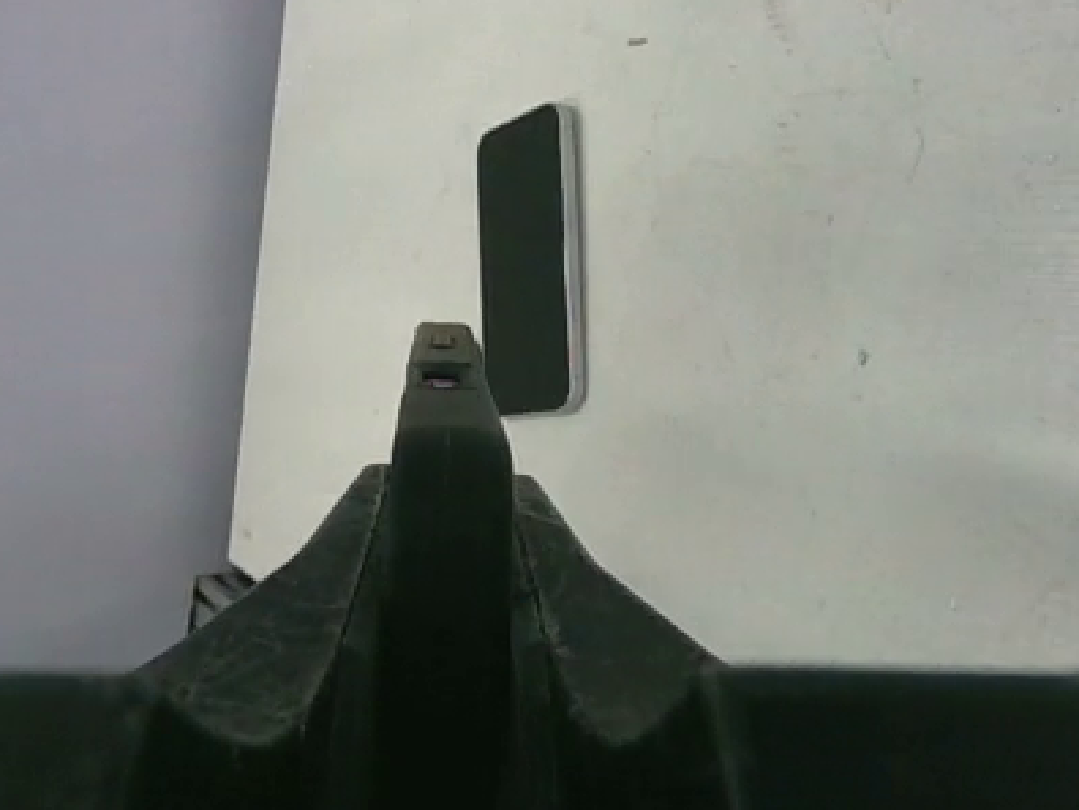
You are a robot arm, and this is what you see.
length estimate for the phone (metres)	0.14
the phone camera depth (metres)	0.51
